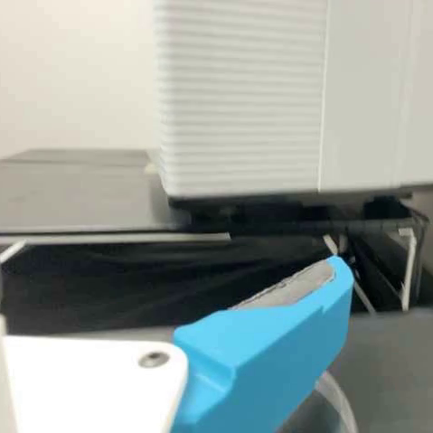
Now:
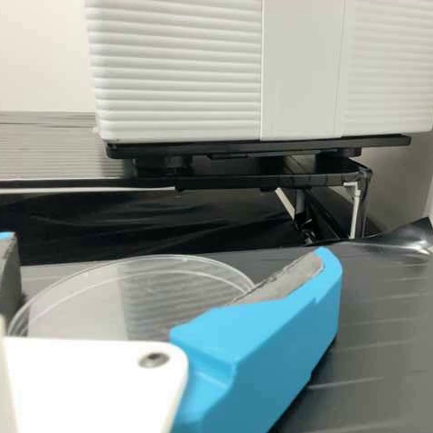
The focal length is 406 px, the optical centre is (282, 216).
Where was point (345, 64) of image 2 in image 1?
[404, 117]
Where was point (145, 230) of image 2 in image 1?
[189, 267]
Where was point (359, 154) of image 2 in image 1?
[410, 196]
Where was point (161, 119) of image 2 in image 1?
[223, 174]
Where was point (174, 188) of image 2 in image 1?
[228, 235]
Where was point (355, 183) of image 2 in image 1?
[410, 231]
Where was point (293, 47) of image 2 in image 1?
[353, 102]
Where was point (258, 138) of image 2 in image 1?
[316, 191]
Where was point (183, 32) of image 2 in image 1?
[248, 93]
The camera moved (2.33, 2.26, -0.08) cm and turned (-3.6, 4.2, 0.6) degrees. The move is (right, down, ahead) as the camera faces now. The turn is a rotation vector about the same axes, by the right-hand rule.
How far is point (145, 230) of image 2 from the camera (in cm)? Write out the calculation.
In image 1: (189, 267)
Lens distortion: small
Without the rotation = (189, 267) rotated by (3.6, -4.2, -0.6) degrees = (158, 243)
Disparity in x = 158 − 145 = 13 px
Pixels from centre = 158 − 282 = -124 px
Depth = (focal length × move right − pixels from centre × move ahead) / disparity = (406 × 2.33 − (-124) × (-0.08)) / 13 = (945.98 − 9.92) / 13 = 936.06 / 13 = 72.0 cm
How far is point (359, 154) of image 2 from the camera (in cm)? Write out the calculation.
In image 1: (410, 196)
Lens distortion: small
Without the rotation = (410, 196) rotated by (3.6, -4.2, -0.6) degrees = (378, 170)
Disparity in x = 378 − 359 = 19 px
Pixels from centre = 378 − 282 = 96 px
Depth = (focal length × move right − pixels from centre × move ahead) / disparity = (406 × 2.33 − 96 × (-0.08)) / 19 = (945.98 − (-7.68)) / 19 = 953.66 / 19 = 50.2 cm
